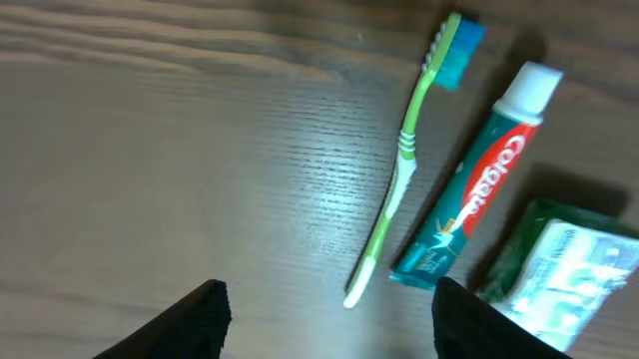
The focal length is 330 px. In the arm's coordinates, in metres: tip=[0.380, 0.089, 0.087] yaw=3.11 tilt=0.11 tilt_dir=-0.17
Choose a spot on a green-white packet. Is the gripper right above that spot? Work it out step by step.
Green-white packet: pixel (569, 257)
Where the gripper would land: (338, 165)
Offset right in the image ≈ 0.120 m
Offset up in the image ≈ -0.033 m
Image right, in the arm's axes = (cos(yaw), sin(yaw)) = (cos(3.11), sin(3.11)) = (-1.000, 0.032)
Image up, in the arm's axes = (-sin(yaw), cos(yaw)) = (-0.032, -1.000)
Move = offset right * image right + offset up * image up = 0.120 * (-1.000, 0.032) + (-0.033) * (-0.032, -1.000) = (-0.119, 0.037) m
Target = tip + move = (0.380, 0.089) + (-0.119, 0.037) = (0.261, 0.126) m
Distance to move = sqrt((-0.119)^2 + 0.037^2) = 0.125 m
Lined up (within 0.02 m)? 0.125 >= 0.02, so no
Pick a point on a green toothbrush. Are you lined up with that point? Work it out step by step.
Green toothbrush: pixel (457, 39)
Where the gripper would land: (338, 165)
Offset right in the image ≈ 0.051 m
Offset up in the image ≈ 0.068 m
Image right, in the arm's axes = (cos(yaw), sin(yaw)) = (cos(3.11), sin(3.11)) = (-1.000, 0.032)
Image up, in the arm's axes = (-sin(yaw), cos(yaw)) = (-0.032, -1.000)
Move = offset right * image right + offset up * image up = 0.051 * (-1.000, 0.032) + 0.068 * (-0.032, -1.000) = (-0.053, -0.066) m
Target = tip + move = (0.380, 0.089) + (-0.053, -0.066) = (0.327, 0.023) m
Distance to move = sqrt((-0.053)^2 + (-0.066)^2) = 0.085 m
Lined up (within 0.02 m)? 0.085 >= 0.02, so no
